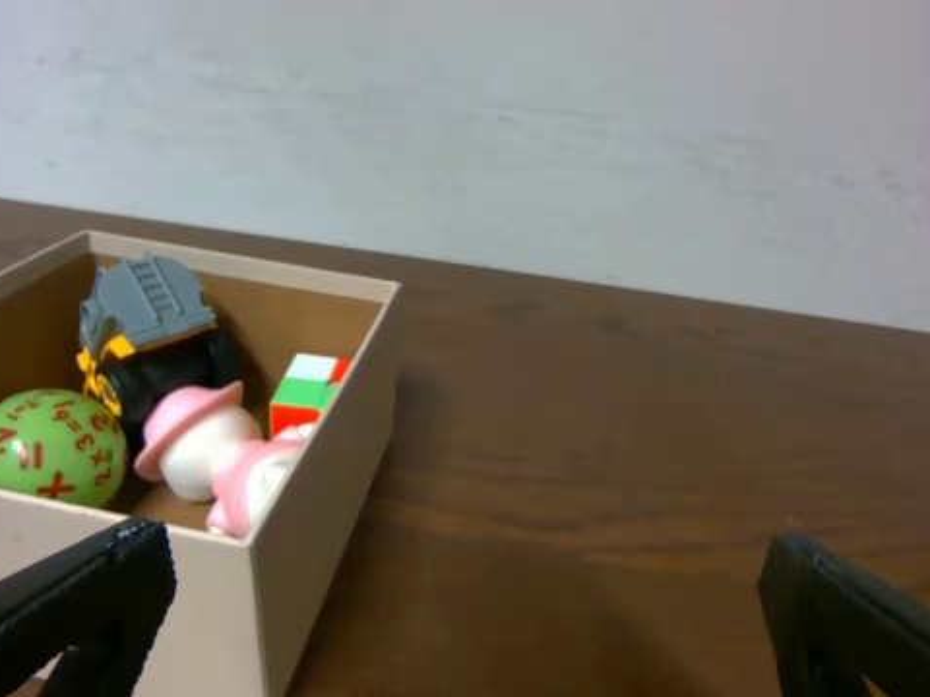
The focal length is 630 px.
**What's the spacing between the jaw tips and the toy at pixel (314, 376)?
(A) 8.5cm
(B) 14.5cm
(C) 24.8cm**
C

**How much more must the gripper move forward for its fingers to be level with the green numbered ball?
(A) 5.1cm
(B) 14.1cm
(C) 10.0cm
(D) 7.2cm**
B

**With respect to the gripper, is the green numbered ball located on the left or on the right?
(A) left
(B) right**
A

